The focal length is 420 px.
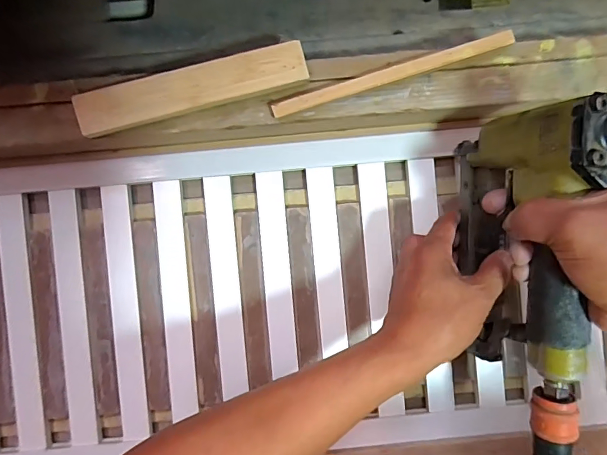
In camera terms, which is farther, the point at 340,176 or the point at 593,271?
the point at 340,176

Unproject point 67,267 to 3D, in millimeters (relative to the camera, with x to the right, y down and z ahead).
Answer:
(-216, 36, 381)

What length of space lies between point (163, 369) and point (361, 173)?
10.00 inches

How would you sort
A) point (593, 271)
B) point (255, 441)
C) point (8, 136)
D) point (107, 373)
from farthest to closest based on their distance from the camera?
point (107, 373) → point (8, 136) → point (255, 441) → point (593, 271)

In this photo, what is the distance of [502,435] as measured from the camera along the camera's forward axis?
376 mm

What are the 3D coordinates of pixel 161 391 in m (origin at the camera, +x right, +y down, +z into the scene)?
(-0.129, 0.149, 0.378)

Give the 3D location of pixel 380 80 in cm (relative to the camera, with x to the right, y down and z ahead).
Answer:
(5.9, -11.2, 31.6)

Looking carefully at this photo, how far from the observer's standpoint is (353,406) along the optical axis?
26.6cm

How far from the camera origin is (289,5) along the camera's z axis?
359 millimetres

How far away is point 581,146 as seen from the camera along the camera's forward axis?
228 mm

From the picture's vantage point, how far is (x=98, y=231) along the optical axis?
0.380 meters

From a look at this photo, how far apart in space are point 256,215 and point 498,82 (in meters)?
0.228

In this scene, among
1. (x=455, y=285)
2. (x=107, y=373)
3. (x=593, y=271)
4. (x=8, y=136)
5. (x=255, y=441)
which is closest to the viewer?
(x=593, y=271)

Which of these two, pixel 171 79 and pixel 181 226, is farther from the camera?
pixel 181 226

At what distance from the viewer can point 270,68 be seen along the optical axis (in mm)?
311

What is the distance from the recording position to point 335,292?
380mm

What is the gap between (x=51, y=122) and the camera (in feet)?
1.079

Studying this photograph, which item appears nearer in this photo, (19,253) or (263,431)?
(263,431)

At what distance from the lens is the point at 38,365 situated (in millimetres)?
375

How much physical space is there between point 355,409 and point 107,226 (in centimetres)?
27.0

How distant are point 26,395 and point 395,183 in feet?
1.275

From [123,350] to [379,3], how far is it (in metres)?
0.383

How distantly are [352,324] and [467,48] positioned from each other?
248mm
